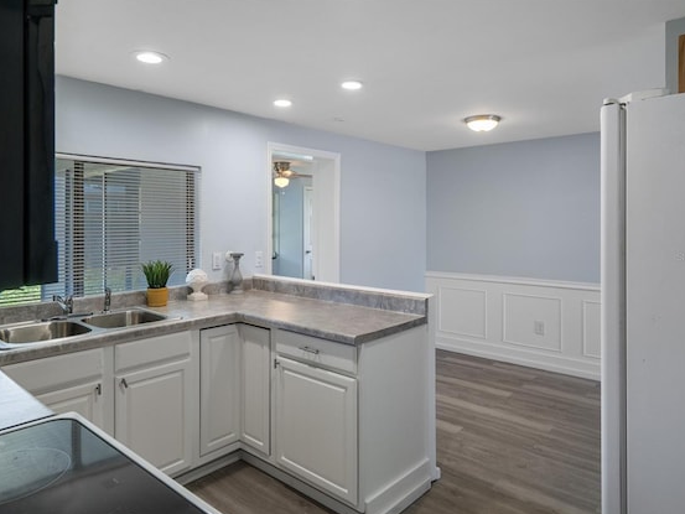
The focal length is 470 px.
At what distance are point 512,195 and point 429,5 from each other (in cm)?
333

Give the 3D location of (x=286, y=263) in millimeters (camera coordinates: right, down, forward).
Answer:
(-838, 92, 6926)

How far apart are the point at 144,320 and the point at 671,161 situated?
8.30 ft

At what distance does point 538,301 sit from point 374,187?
1.95 meters

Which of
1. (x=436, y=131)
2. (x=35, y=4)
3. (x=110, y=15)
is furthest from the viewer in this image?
(x=436, y=131)

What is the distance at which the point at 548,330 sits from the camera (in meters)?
4.55

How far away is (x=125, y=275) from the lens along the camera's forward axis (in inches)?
112

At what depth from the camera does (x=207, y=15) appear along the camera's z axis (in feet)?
6.12

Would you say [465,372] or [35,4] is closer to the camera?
[35,4]

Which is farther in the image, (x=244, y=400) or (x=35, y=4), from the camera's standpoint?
(x=244, y=400)

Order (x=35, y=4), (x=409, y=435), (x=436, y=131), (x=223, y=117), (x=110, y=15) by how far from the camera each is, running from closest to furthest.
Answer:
1. (x=35, y=4)
2. (x=110, y=15)
3. (x=409, y=435)
4. (x=223, y=117)
5. (x=436, y=131)

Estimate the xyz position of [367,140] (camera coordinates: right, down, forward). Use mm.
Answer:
(237, -1135, 4546)

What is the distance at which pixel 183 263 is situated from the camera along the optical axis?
3159 mm

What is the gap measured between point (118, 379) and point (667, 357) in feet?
7.00

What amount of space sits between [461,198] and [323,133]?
1.87 meters

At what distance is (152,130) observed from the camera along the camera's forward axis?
2.92 meters

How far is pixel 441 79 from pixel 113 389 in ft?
7.81

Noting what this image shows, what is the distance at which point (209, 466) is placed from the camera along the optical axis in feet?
8.31

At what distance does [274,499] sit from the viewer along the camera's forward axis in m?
2.31

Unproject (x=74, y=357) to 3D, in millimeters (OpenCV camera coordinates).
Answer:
(-1159, 434, 1972)

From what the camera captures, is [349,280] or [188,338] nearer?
[188,338]

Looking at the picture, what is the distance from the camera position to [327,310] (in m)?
2.66

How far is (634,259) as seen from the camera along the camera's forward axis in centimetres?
146
